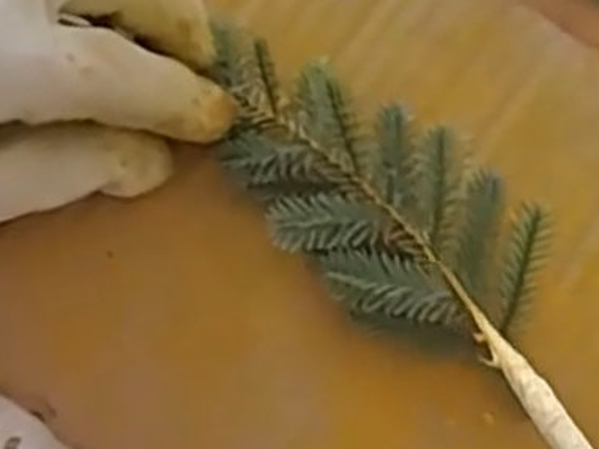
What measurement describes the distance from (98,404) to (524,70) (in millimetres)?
143

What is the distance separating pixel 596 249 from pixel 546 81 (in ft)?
0.157

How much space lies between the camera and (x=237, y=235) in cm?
28.5

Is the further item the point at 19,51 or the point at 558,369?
the point at 558,369

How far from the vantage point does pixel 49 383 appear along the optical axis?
27.9 cm

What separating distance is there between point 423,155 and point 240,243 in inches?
2.05

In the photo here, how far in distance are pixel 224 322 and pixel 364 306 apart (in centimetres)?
3.6

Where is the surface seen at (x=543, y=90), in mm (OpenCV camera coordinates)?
(66, -36, 297)

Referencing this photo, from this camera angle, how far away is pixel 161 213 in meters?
0.287

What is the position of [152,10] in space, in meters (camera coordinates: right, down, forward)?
(-0.035, -0.051, 0.263)

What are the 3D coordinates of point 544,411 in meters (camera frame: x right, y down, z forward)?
(0.056, 0.043, 0.254)

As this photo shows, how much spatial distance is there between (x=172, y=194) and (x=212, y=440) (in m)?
0.064

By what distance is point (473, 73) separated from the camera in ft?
0.978

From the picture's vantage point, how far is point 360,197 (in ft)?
0.923

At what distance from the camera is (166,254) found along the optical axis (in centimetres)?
28.5

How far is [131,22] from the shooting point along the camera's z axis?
0.263m

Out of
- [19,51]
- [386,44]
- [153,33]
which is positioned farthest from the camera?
[386,44]

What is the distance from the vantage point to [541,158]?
0.293 meters

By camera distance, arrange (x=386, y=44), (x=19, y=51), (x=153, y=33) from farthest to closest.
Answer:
(x=386, y=44)
(x=153, y=33)
(x=19, y=51)

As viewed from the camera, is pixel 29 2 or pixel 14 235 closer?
pixel 29 2

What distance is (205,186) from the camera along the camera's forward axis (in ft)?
0.943

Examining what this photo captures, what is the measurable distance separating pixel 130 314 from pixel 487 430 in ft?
0.311
